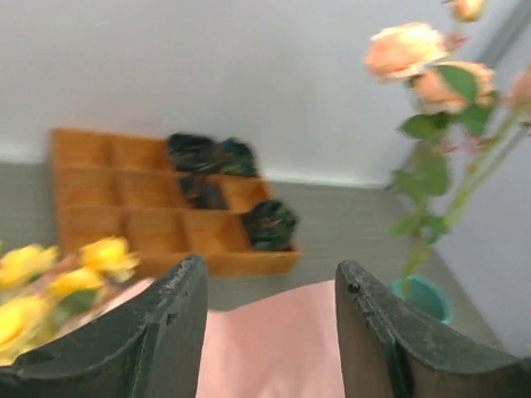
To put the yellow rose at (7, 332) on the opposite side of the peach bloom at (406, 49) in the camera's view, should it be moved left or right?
right
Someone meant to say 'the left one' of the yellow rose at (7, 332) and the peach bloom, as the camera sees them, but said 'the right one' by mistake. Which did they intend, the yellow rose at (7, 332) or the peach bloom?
the yellow rose
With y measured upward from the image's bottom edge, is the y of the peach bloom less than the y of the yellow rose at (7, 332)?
no
